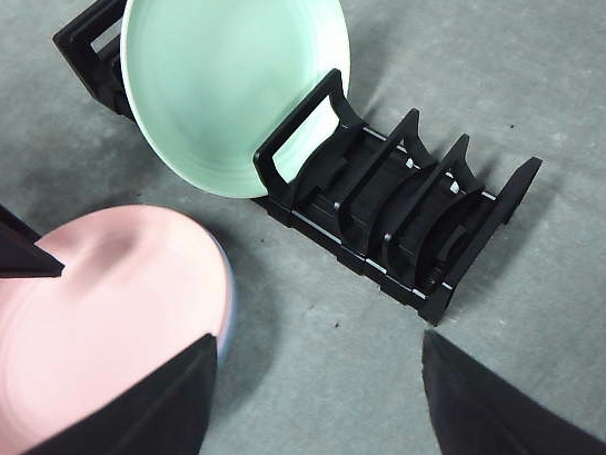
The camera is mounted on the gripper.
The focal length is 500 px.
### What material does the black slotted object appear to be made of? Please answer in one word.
Plastic

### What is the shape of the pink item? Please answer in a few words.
Round and shallow

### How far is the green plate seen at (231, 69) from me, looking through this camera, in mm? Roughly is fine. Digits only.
399

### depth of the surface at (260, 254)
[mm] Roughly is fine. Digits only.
419

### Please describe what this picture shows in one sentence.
The picture shows a black dish rack on a grey surface, with a pale green plate and a pink plate nearby and dark gripper fingers at the bottom edge.

